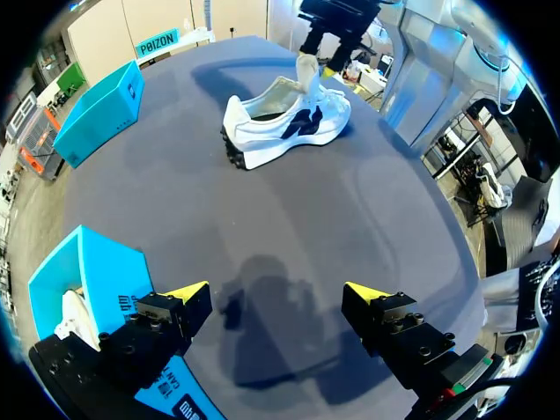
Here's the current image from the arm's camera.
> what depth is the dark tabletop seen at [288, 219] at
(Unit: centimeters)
roughly 28.7 centimeters
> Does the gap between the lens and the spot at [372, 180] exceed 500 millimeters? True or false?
false
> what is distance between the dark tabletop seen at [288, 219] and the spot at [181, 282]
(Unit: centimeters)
roughly 19.2 centimeters
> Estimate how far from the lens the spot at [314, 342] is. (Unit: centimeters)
roughly 21.4 centimeters
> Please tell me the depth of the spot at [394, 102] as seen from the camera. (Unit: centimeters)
roughly 56.8 centimeters
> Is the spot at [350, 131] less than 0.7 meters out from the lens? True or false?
true
